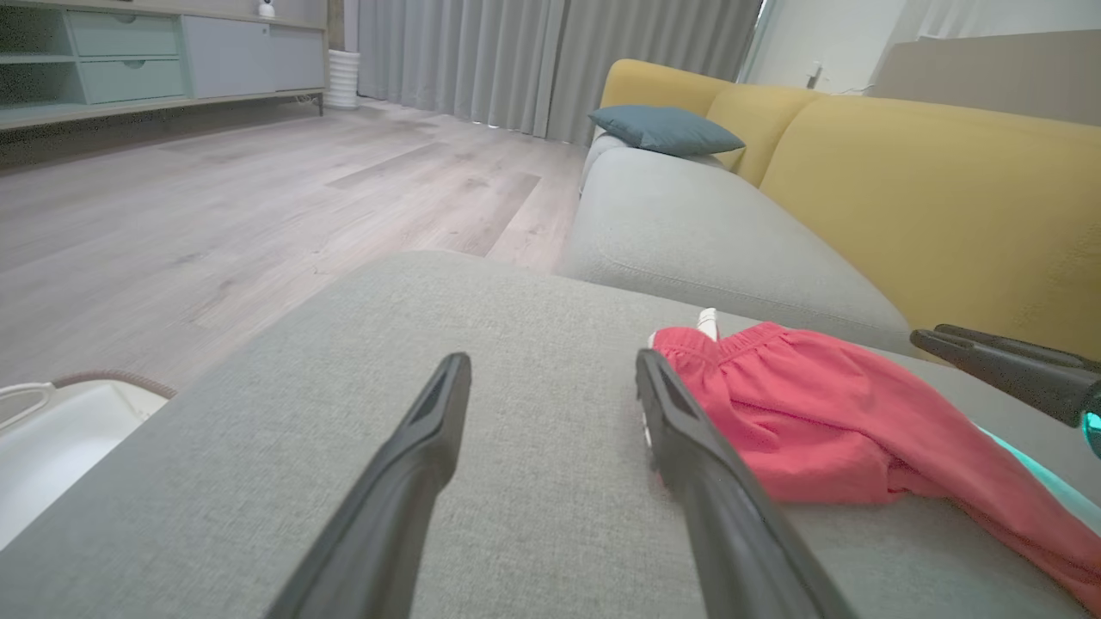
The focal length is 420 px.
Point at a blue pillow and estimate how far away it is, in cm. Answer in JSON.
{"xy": [662, 129], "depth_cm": 157.2}
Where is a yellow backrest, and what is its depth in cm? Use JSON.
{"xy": [912, 173], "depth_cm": 79.2}
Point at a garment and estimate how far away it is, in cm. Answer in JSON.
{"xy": [817, 421], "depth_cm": 24.6}
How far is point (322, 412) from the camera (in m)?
0.249
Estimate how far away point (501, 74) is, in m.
3.325
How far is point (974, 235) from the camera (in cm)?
62.6
